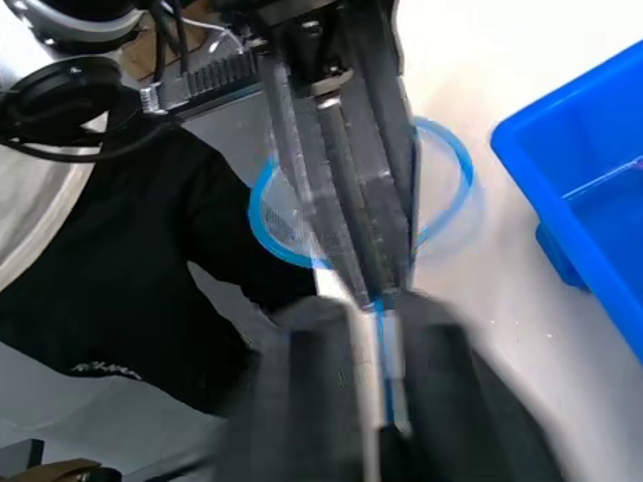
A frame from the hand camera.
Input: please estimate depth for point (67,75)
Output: 25.4 centimeters.
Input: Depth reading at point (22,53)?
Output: 25.4 centimeters.
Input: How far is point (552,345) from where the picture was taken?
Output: 27.3 centimeters.
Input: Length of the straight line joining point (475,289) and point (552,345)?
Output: 5.7 centimeters.
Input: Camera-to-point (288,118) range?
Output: 12.9 centimeters.
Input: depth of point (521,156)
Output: 23.6 centimeters.
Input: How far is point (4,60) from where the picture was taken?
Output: 25.3 centimeters.
